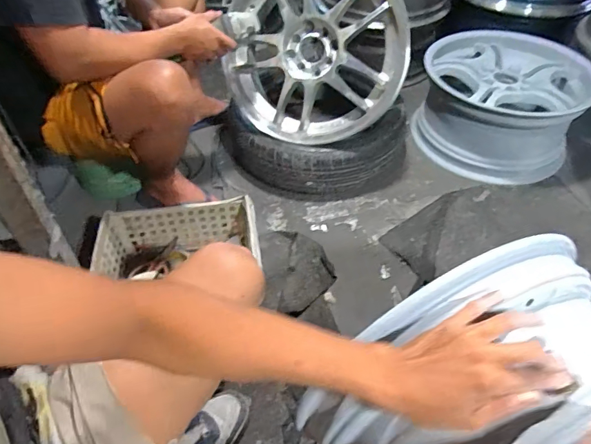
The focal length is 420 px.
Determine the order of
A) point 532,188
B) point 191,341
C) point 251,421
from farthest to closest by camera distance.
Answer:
point 532,188 → point 251,421 → point 191,341

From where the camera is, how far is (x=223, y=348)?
0.379 m

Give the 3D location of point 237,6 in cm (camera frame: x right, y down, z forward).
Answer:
(-14.8, -55.2, 104.7)

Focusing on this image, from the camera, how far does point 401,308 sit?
45.8 cm

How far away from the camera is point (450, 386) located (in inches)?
15.05

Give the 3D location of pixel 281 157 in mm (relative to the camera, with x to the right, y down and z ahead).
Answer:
(-35, -170, 1093)

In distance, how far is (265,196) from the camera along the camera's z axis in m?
1.175

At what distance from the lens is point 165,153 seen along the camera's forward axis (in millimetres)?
848

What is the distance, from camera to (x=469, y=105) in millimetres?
1098

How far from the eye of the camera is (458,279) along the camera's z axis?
17.95 inches

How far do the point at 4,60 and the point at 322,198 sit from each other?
0.863 meters

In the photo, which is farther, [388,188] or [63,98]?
[388,188]

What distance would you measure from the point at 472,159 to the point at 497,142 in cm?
8.5

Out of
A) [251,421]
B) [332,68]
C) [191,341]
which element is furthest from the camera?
[332,68]

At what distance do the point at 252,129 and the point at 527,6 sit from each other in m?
1.025

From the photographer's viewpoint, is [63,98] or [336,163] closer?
[63,98]

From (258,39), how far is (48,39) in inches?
20.29

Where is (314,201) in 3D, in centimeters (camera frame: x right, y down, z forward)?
(5.1, -6.0, 116.3)

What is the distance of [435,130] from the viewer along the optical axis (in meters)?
1.197

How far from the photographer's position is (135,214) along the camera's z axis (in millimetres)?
965

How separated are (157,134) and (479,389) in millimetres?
674

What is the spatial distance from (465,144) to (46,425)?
1.114 metres

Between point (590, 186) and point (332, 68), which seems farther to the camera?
point (590, 186)
